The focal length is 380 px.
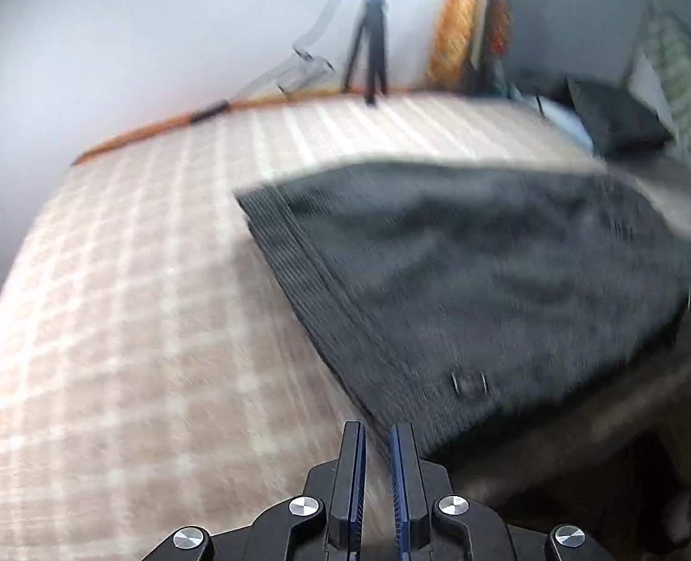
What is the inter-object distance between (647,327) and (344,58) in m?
0.56

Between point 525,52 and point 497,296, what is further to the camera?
point 525,52

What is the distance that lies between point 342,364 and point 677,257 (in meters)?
0.29

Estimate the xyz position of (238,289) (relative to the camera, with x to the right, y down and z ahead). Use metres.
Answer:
(-0.075, 0.005, 0.258)

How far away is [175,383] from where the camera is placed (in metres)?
0.20

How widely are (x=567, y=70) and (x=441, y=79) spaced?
356mm

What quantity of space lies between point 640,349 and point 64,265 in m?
0.47

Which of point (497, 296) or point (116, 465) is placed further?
point (497, 296)

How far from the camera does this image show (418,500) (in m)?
0.07

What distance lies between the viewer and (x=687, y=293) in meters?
0.19

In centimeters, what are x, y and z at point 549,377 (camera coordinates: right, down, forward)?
(10.7, 4.8, 17.1)

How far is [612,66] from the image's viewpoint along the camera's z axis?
655 millimetres

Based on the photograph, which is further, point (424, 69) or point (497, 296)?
point (424, 69)

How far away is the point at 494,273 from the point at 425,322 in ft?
0.23

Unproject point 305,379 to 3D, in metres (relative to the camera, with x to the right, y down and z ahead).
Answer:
(-0.023, 0.056, 0.208)

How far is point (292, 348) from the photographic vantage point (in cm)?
22.3

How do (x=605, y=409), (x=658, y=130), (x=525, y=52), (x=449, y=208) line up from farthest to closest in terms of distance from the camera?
(x=525, y=52) → (x=658, y=130) → (x=449, y=208) → (x=605, y=409)

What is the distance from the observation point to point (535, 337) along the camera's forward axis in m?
0.20

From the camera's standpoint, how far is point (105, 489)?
155mm

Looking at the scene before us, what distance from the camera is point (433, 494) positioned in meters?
0.08

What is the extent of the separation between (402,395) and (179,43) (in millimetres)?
589

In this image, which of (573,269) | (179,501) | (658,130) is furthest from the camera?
(658,130)

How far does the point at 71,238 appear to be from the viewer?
1.051 ft
